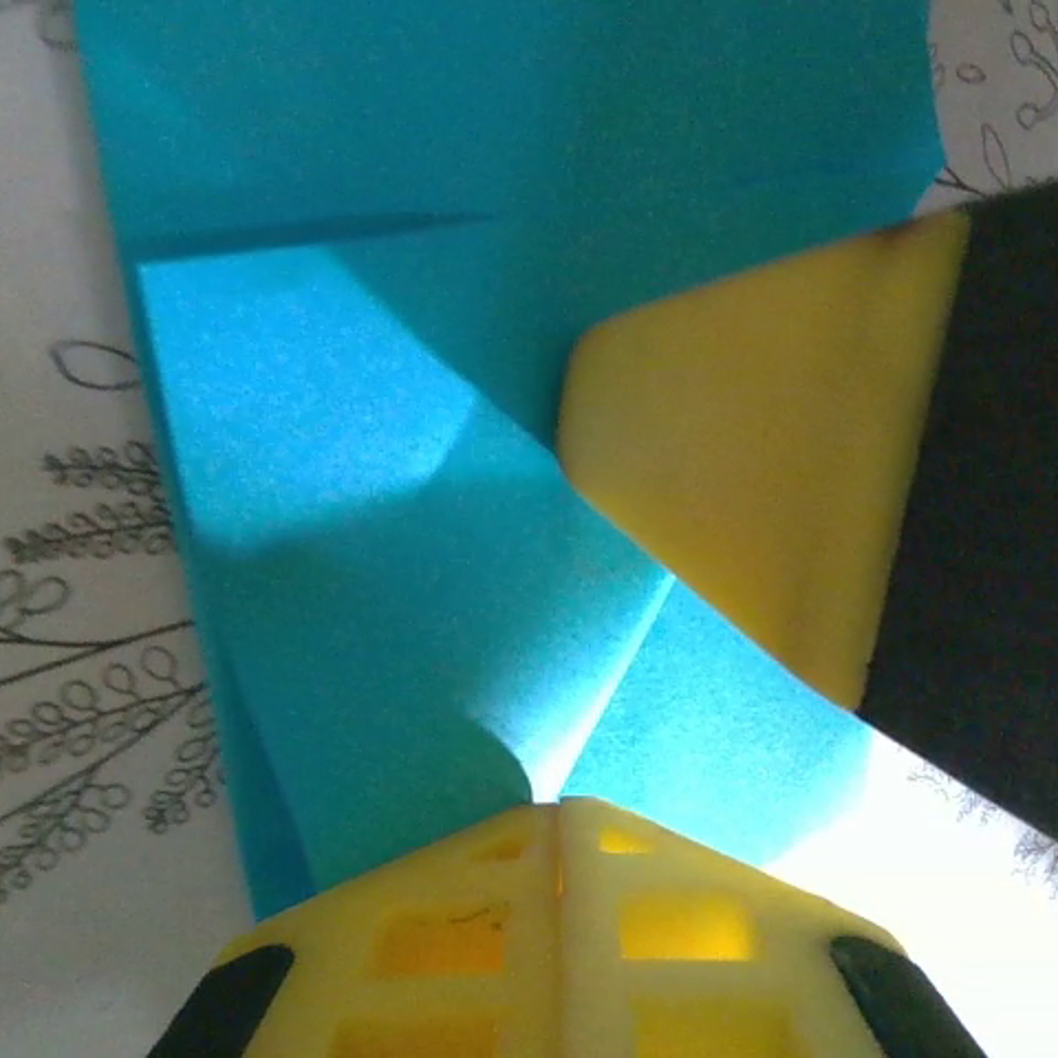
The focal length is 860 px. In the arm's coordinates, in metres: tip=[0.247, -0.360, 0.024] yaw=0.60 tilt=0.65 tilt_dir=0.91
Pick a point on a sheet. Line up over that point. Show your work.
Sheet: at (362, 574)
Going straight down, the gripper lands at: (522, 812)
Gap right in the image ≈ -0.018 m
Gap up in the image ≈ 0.033 m
Image right, in the arm's axes = (cos(yaw), sin(yaw)) = (cos(0.60), sin(0.60)) = (0.825, 0.565)
Image up, in the arm's axes = (-sin(yaw), cos(yaw)) = (-0.565, 0.825)
Move = gap right * image right + gap up * image up = -0.018 * (0.825, 0.565) + 0.033 * (-0.565, 0.825) = (-0.033, 0.017) m
New position = tip + move = (0.247, -0.360) + (-0.033, 0.017) = (0.214, -0.343) m
Distance to move = sqrt((-0.033)^2 + 0.017^2) = 0.037 m
Lined up before the move (within 0.02 m)? 0.037 >= 0.02, so no
